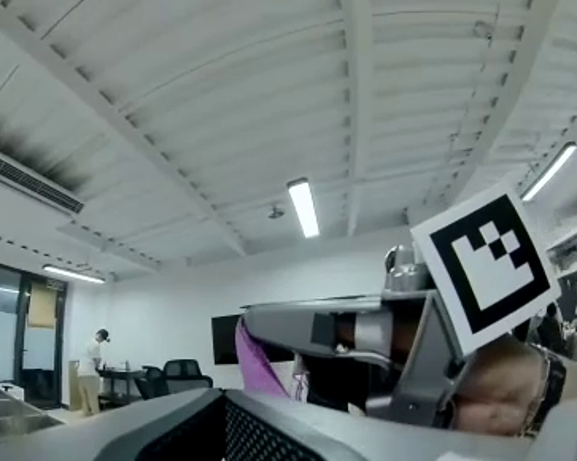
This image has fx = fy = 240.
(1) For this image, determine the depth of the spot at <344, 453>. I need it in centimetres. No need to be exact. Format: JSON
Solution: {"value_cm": 5}
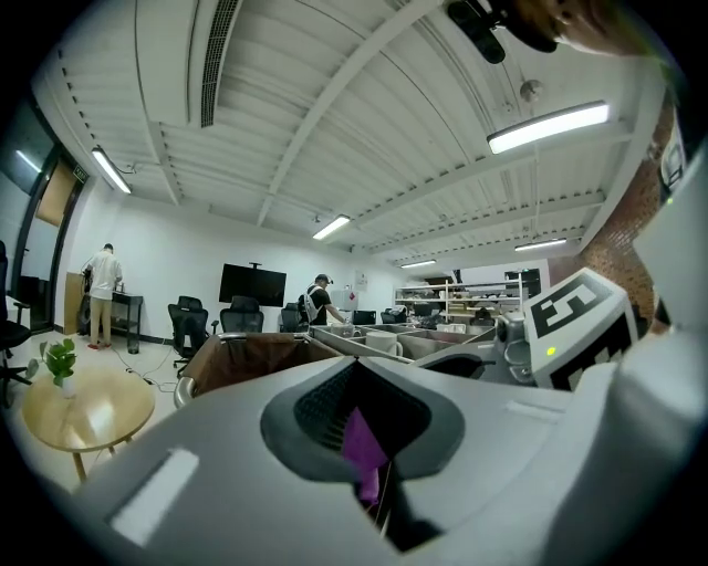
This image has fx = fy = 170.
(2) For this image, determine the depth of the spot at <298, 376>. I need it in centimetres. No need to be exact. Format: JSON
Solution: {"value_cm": 7}
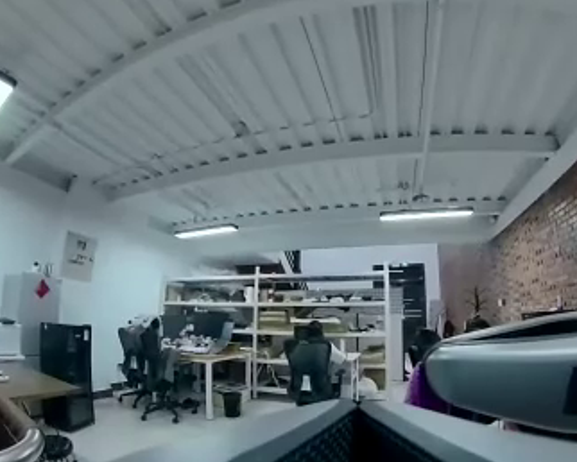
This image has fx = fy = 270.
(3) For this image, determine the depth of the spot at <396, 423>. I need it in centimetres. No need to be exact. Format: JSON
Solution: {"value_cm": 7}
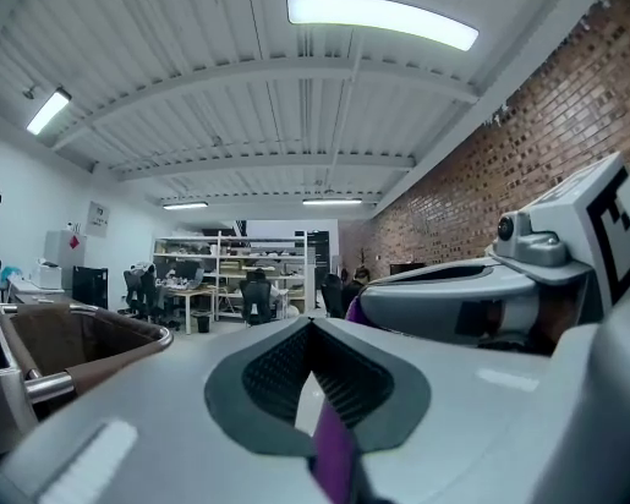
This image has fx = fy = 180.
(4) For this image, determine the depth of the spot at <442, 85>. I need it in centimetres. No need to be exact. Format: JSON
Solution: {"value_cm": 142}
